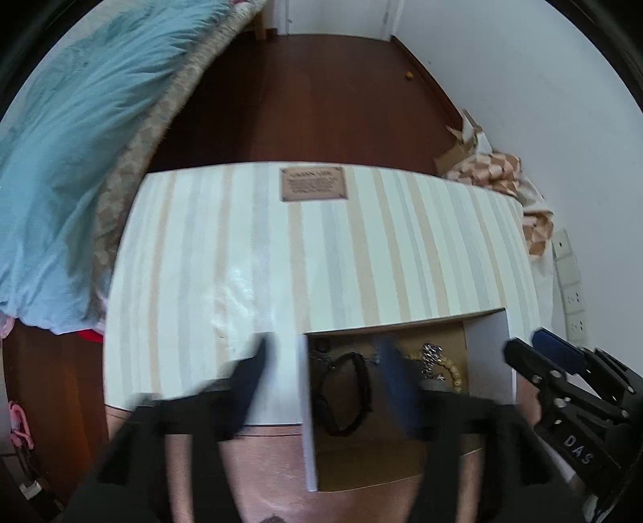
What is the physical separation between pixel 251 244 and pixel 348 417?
19.2cm

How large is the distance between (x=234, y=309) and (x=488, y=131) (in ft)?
3.738

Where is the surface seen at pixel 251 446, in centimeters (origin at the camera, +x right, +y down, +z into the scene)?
(-6.7, 16.3, 18.3)

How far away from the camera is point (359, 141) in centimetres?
87.4

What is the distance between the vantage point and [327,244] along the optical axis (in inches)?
9.72

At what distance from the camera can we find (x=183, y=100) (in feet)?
1.297

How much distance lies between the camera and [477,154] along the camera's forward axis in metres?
0.602

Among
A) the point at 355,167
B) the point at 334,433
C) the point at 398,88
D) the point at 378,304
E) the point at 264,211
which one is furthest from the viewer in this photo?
the point at 398,88

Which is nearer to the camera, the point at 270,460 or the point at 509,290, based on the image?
the point at 270,460

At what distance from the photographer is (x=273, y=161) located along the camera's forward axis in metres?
0.815

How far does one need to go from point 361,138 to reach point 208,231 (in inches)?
33.73

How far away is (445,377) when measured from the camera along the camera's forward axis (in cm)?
21.1

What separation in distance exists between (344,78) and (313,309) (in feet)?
4.448

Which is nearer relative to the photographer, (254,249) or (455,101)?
(254,249)

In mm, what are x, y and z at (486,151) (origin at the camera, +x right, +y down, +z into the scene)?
(567, -418, 638)

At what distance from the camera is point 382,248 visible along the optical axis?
0.819 ft

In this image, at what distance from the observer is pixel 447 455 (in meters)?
0.045
